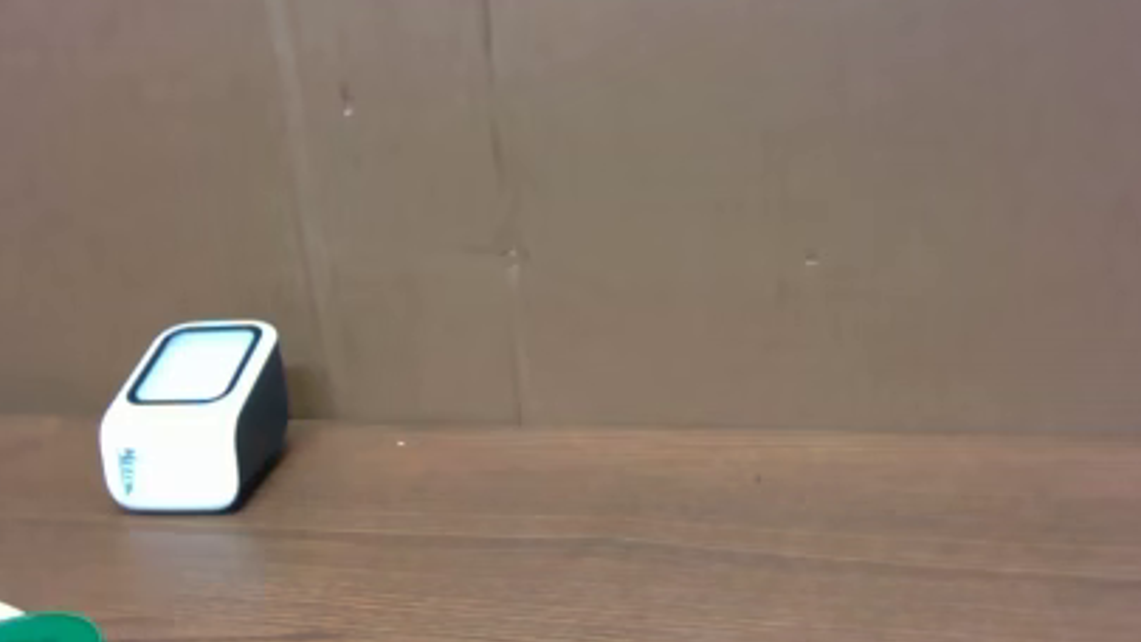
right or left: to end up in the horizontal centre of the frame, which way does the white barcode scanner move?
Right.
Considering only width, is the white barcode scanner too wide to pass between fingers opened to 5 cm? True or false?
True.
